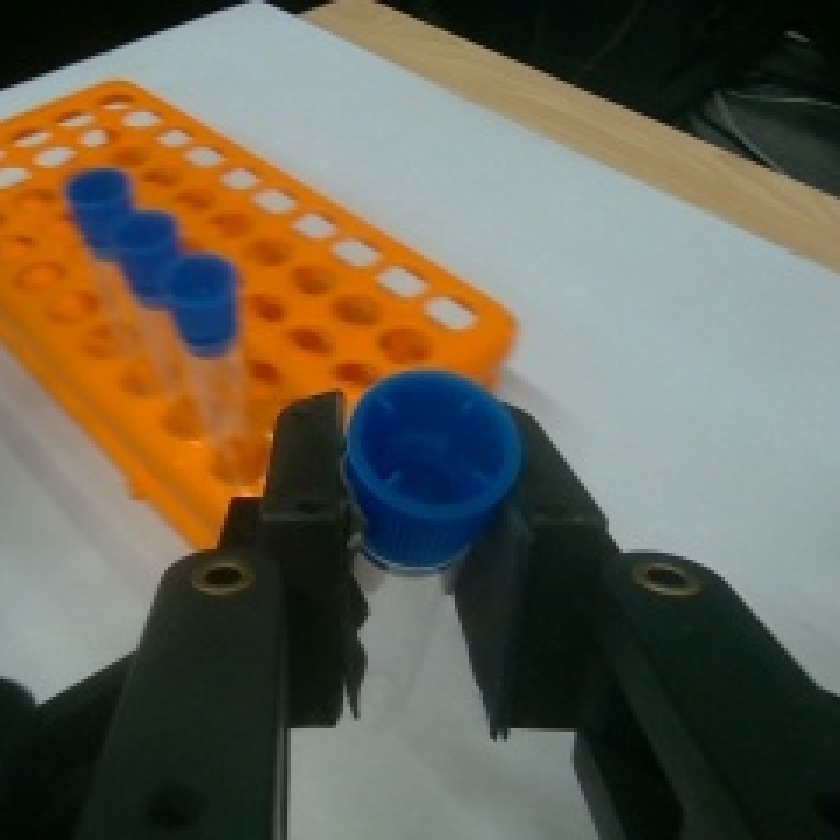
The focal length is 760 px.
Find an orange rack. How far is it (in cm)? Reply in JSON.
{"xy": [358, 313], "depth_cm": 26.1}
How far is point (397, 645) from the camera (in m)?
0.105
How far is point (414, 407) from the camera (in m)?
0.085
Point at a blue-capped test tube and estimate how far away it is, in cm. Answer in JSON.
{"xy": [204, 278], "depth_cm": 16.0}
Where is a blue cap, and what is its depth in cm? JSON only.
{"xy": [432, 432], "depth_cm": 8.7}
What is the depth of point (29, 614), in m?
0.236
